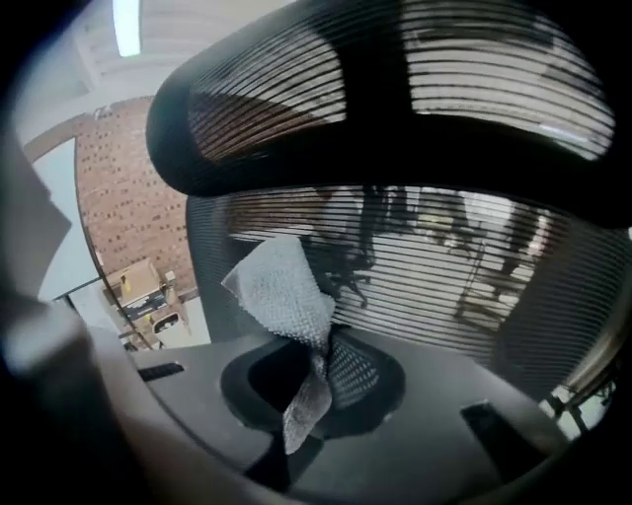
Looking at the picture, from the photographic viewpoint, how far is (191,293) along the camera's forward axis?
1449 mm

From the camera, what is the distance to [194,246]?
0.186 m

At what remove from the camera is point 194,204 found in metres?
0.175

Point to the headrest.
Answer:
(395, 119)

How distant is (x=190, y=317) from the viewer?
3.895 feet

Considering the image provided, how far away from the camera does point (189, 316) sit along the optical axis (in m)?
1.191

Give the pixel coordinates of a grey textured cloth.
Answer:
(283, 293)
